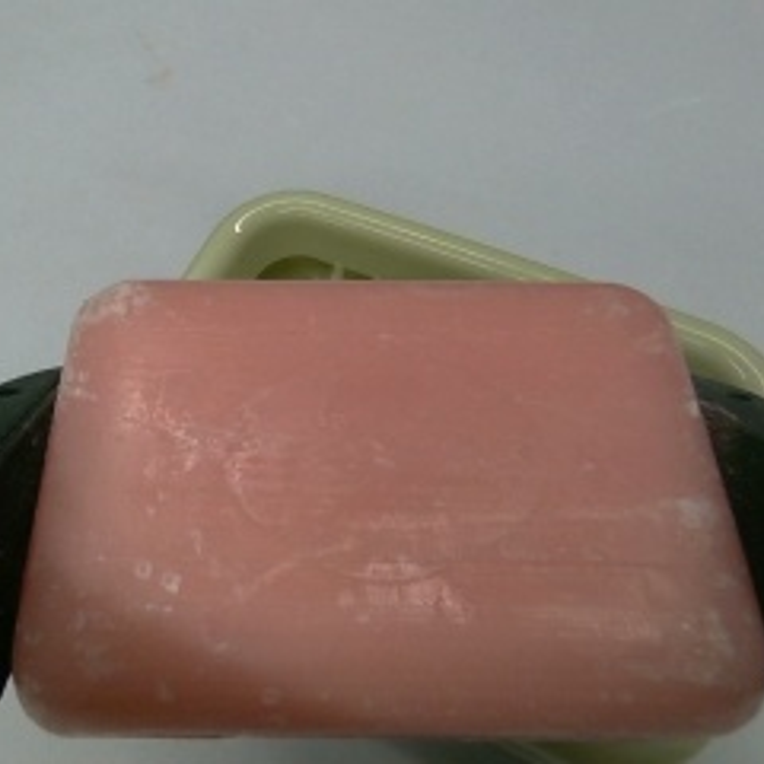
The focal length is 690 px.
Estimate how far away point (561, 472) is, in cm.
7.2
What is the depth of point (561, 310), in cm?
8.2
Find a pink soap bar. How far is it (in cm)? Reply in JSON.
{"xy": [386, 533], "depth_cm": 6.9}
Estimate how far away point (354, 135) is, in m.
0.21
